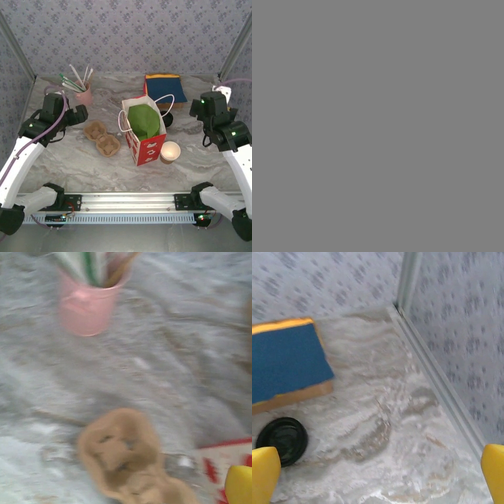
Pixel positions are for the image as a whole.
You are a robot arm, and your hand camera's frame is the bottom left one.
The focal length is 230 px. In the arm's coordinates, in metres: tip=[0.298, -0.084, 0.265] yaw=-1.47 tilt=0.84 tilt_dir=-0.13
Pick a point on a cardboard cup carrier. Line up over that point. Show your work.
Cardboard cup carrier: pixel (132, 470)
Going straight down, the gripper lands at: (64, 481)
Offset right in the image ≈ 0.089 m
Offset up in the image ≈ 0.015 m
Image right, in the arm's axes = (cos(yaw), sin(yaw)) = (cos(-1.47), sin(-1.47)) = (0.101, -0.995)
Image up, in the arm's axes = (-sin(yaw), cos(yaw)) = (0.995, 0.101)
Move = offset right * image right + offset up * image up = 0.089 * (0.101, -0.995) + 0.015 * (0.995, 0.101) = (0.024, -0.087) m
Target = tip + move = (0.298, -0.084) + (0.024, -0.087) = (0.322, -0.171) m
Distance to move = sqrt(0.024^2 + (-0.087)^2) = 0.090 m
Lined up already (within 0.02 m)? 0.090 >= 0.02, so no
